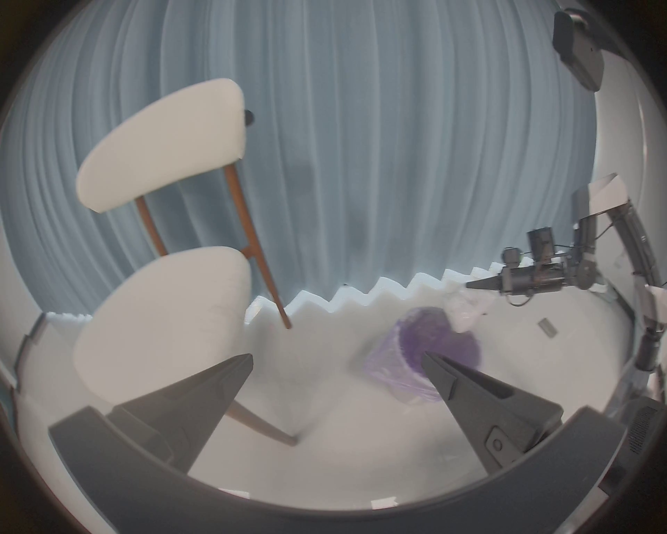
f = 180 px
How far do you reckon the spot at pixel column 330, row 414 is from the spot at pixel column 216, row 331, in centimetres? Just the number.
46.1

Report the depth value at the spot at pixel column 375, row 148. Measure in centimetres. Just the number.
45.4

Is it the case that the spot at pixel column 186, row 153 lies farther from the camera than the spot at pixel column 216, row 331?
Yes.

